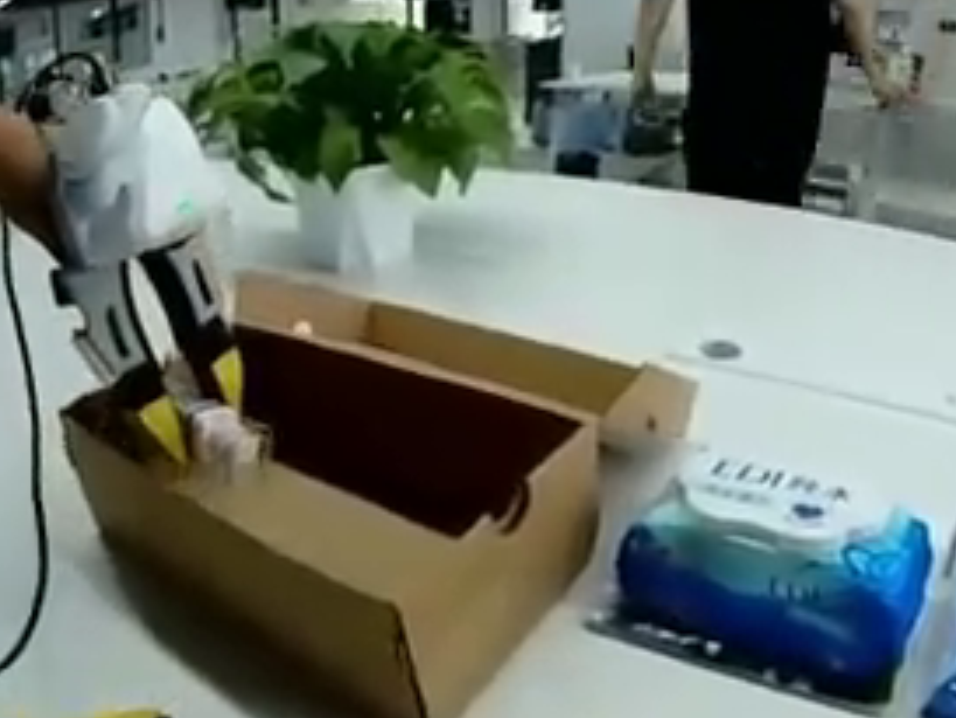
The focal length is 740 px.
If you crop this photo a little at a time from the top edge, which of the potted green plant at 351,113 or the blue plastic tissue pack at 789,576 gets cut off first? The potted green plant
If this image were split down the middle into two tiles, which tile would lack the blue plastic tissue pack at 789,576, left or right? Left
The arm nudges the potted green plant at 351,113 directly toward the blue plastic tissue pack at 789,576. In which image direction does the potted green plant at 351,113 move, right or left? Right
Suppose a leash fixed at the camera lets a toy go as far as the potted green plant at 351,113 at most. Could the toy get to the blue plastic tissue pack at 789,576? Yes
